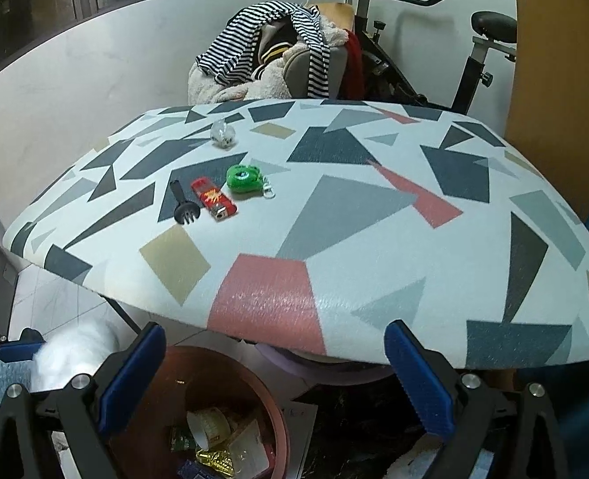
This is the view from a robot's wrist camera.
1. Estimate the distance between the camera and point x=71, y=174.
1: 22.1 cm 2: 43.2 cm
2
2. closer to camera: point x=146, y=378 or point x=351, y=137?
1: point x=146, y=378 2: point x=351, y=137
1
3. What's nearer the camera in this picture, point x=364, y=350 or point x=84, y=195?
1: point x=364, y=350 2: point x=84, y=195
1
4. Estimate, in the real 3D scene, the distance from point x=84, y=195 to point x=265, y=185.
1: 31.3 cm 2: 253.1 cm 3: 62.8 cm 4: 126.1 cm
1
5. I'd like to know the distance between point x=146, y=378 and point x=351, y=137.
1: 84.8 cm 2: 39.8 cm
2
6. Guess how far point x=265, y=185 is from the lens.
1: 17.6 cm 2: 49.8 cm 3: 10.5 cm 4: 29.6 cm
4
7. How far are point x=364, y=350 and point x=405, y=191 from each other?
1: 18.2 cm 2: 4.6 cm 3: 9.1 cm 4: 36.2 cm
1
8. So how far away from us is point x=405, y=191 in this picture?
1: 27.3 cm 2: 14.9 cm
1
